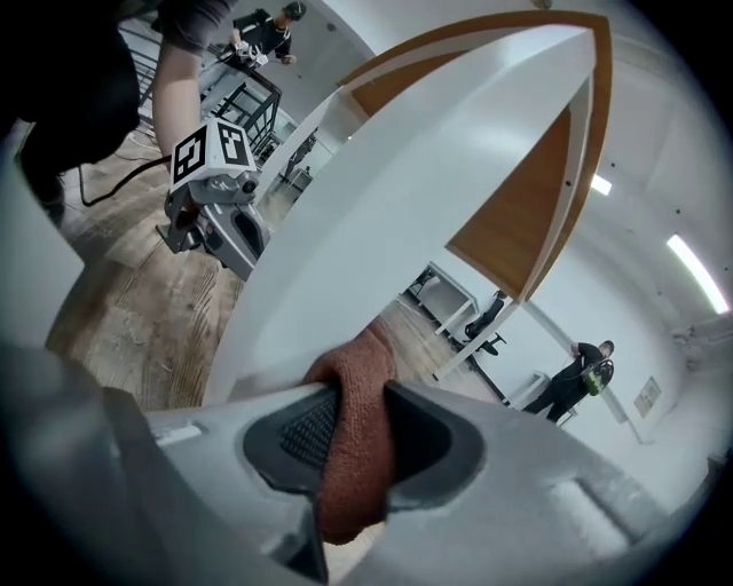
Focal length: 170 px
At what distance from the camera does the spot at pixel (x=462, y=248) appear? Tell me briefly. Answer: 3.5 feet, roughly.
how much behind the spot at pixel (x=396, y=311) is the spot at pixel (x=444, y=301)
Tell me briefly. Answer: Roughly 5.4 feet.
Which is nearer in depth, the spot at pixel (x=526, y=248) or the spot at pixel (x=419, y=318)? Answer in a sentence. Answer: That's the spot at pixel (x=526, y=248).
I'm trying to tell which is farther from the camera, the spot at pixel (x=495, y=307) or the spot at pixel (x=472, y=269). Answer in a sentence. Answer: The farther one is the spot at pixel (x=472, y=269).
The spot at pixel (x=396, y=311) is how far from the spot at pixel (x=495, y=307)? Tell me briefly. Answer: Around 5.3 feet.
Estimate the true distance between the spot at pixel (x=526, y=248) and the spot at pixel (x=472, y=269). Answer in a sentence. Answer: I'd say 9.6 feet.
